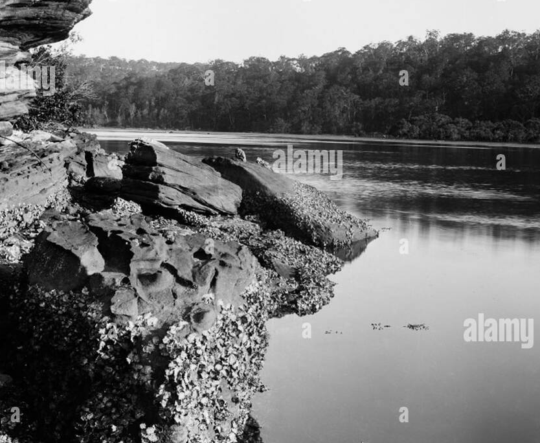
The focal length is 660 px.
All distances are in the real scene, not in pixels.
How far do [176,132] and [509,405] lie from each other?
30536 mm

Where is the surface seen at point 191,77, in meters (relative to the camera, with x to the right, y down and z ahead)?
(-4.60, -8.52, 38.93)

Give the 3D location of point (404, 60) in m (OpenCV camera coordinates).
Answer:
(13.44, -16.11, 64.70)

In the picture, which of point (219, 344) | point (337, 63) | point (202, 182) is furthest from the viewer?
point (337, 63)

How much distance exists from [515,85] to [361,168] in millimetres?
22876

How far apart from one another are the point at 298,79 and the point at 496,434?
1721 inches

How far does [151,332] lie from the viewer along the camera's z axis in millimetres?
8225

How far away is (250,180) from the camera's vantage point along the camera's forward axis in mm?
20593

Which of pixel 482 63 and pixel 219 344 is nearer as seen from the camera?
pixel 219 344

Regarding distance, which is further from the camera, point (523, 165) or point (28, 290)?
point (523, 165)

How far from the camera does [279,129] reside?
46.4m

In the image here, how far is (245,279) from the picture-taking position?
9833 mm

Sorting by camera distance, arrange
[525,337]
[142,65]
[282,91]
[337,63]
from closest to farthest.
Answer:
[525,337], [142,65], [282,91], [337,63]

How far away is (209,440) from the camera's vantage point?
8.12 meters

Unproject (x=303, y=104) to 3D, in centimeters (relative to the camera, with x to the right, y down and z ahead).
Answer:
(250, -878, 4904)

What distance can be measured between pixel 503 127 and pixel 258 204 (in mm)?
45737

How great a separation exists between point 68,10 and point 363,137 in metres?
40.2

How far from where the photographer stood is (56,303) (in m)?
9.05

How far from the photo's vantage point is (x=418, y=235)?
23.3 meters

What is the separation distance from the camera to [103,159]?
20.4m

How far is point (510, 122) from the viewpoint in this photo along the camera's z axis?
5857 centimetres

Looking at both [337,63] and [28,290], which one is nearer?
[28,290]

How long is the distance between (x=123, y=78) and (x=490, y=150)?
3797 cm
